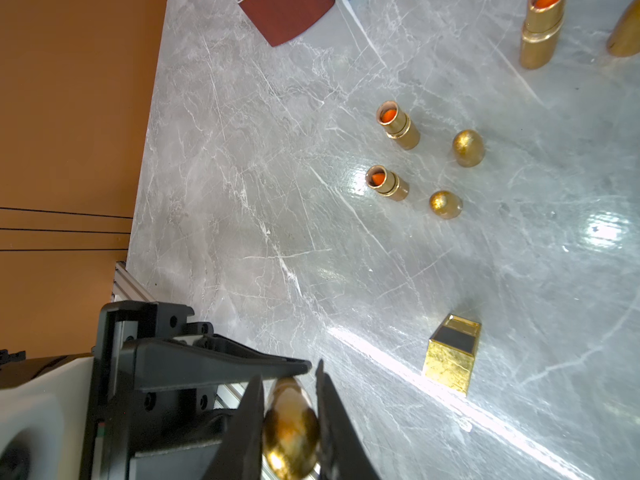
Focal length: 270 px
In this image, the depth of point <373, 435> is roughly 0.262 m.
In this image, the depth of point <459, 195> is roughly 0.229 m.
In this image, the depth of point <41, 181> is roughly 0.438 m.
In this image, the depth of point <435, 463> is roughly 0.234 m.
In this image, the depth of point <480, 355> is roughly 0.220 m.
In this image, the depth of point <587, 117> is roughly 0.193 m.
